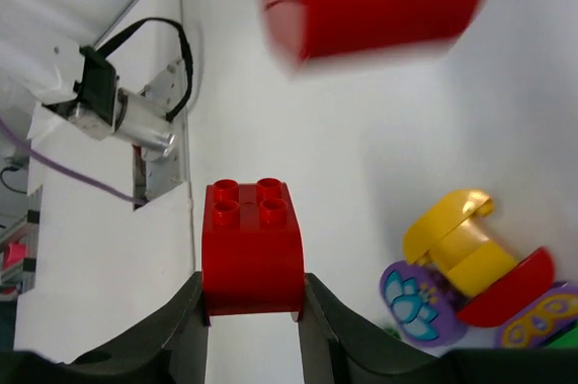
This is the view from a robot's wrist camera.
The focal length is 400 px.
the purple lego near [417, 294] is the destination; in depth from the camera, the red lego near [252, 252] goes farther
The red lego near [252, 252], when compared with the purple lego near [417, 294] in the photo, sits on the left.
